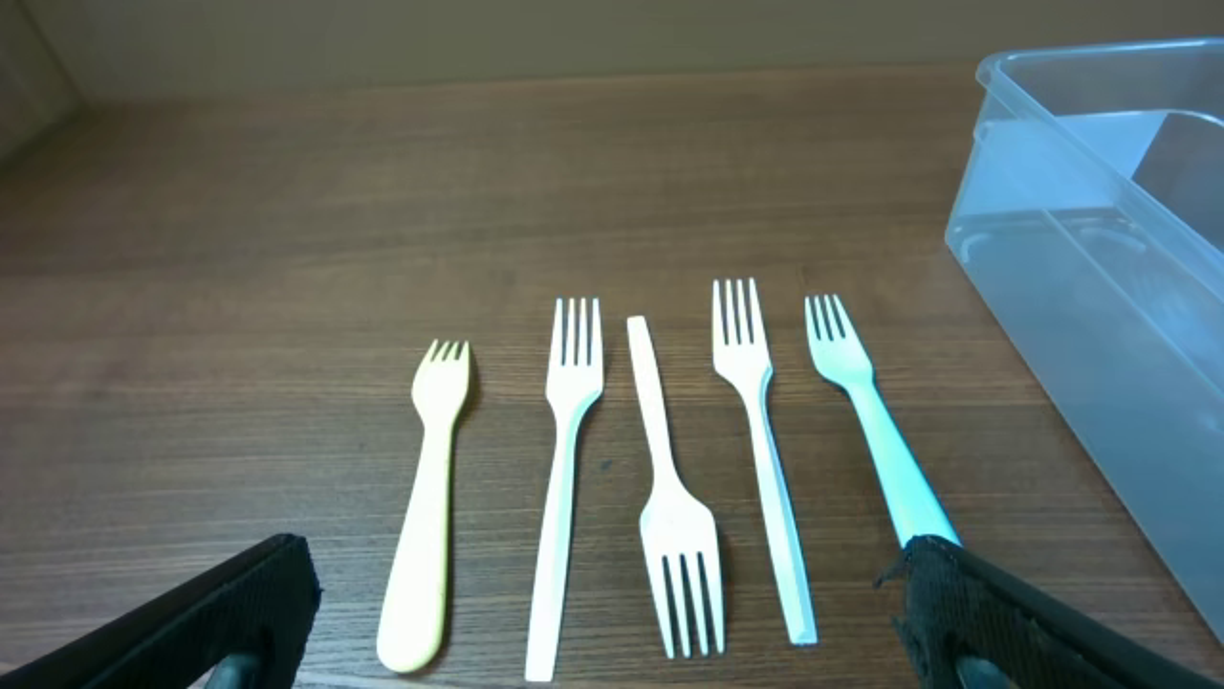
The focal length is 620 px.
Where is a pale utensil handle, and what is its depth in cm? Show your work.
Location: (771, 481)
Edges: (755, 399), (804, 643)
Apparent span = √((804 - 755)² + (643 - 399)²) = 249 px
Actual span ≈ 10.3 cm
Depth = focal length · actual span / apparent span = 620 · 10.3 / 249 = 25.6 cm
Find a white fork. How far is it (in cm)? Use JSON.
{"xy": [737, 322], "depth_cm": 32.0}
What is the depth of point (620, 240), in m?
0.38
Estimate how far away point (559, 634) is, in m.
0.22
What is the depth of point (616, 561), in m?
0.23
